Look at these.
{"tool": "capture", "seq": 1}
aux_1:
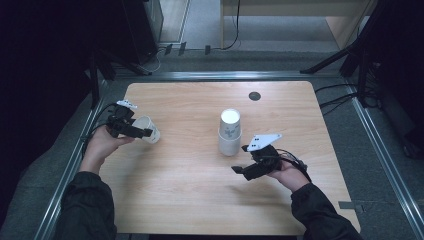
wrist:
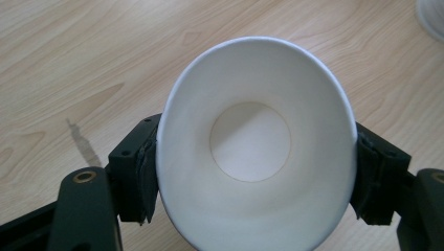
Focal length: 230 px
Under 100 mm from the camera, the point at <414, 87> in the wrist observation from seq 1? No
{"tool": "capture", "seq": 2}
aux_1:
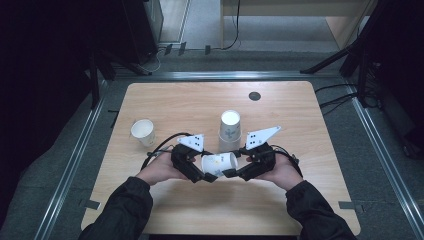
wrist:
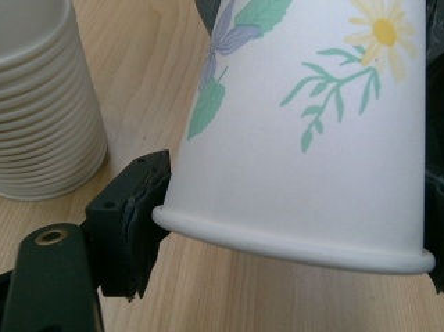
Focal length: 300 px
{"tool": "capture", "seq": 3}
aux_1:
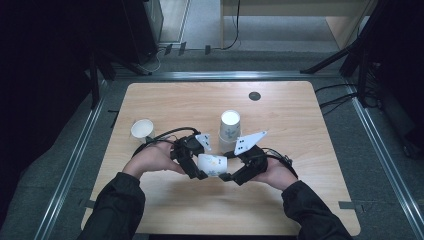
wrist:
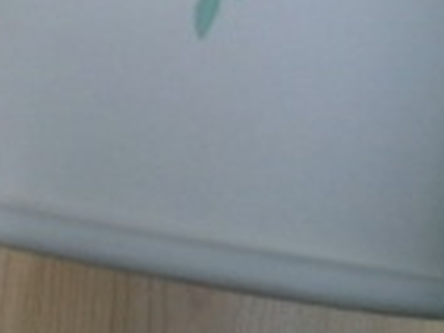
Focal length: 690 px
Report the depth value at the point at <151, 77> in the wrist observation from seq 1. 197 mm
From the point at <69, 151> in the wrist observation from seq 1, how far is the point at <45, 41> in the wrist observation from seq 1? 104 mm
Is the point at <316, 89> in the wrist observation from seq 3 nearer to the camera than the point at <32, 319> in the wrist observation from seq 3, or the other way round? The point at <316, 89> in the wrist observation from seq 3
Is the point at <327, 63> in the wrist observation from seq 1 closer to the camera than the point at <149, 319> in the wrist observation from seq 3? No
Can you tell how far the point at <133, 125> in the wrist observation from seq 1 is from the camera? 185 mm
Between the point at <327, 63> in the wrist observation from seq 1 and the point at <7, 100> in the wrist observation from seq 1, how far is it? 277 mm
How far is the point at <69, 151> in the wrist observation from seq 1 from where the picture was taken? 177 mm
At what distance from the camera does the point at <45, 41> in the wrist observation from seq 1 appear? 199 mm
